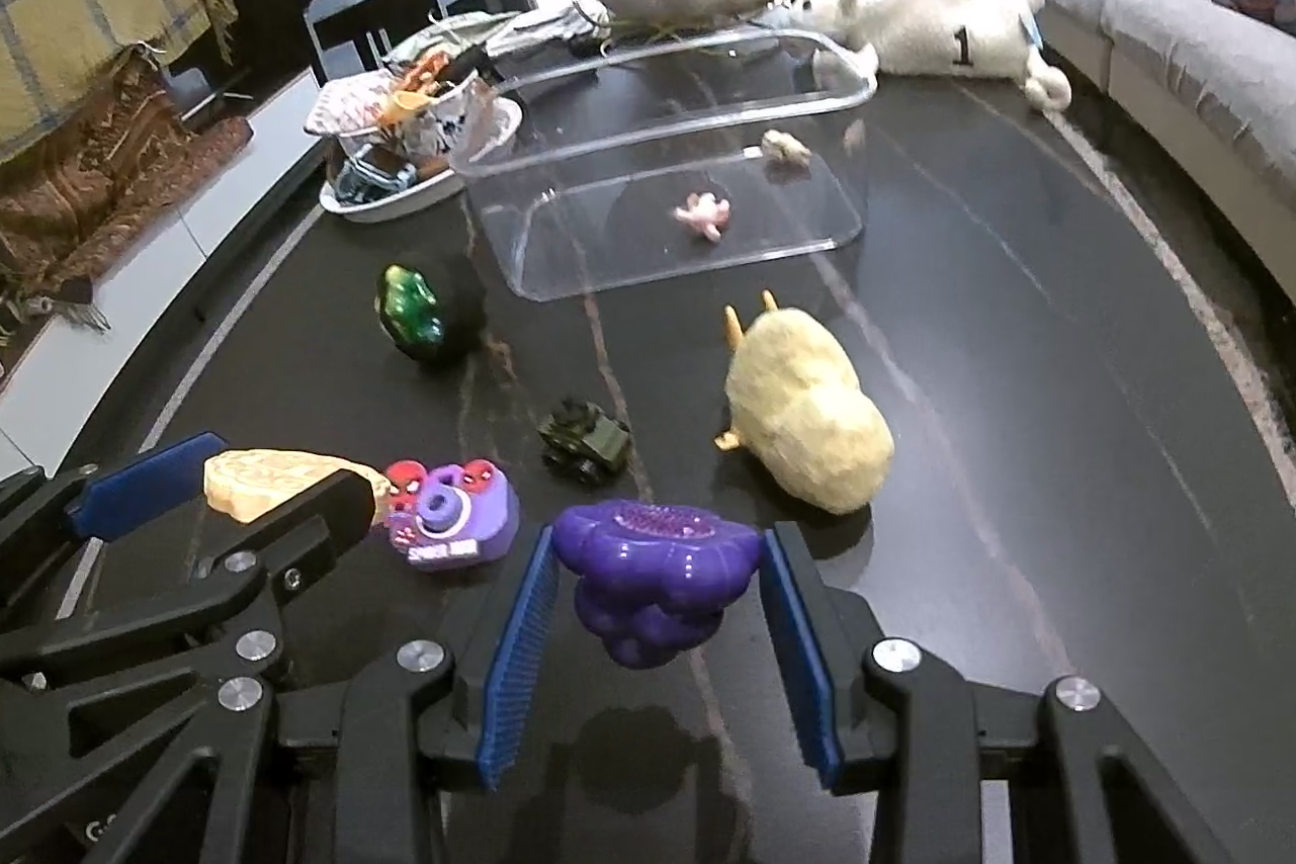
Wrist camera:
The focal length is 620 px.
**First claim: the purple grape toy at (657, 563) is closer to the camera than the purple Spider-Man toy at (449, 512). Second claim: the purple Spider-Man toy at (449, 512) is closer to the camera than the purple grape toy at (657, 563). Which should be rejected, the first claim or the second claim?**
the second claim

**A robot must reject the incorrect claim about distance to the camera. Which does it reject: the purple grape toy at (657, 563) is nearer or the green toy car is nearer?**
the green toy car is nearer

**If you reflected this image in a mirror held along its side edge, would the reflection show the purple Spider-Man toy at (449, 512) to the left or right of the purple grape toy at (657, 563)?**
right

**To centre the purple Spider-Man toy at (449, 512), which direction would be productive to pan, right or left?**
left

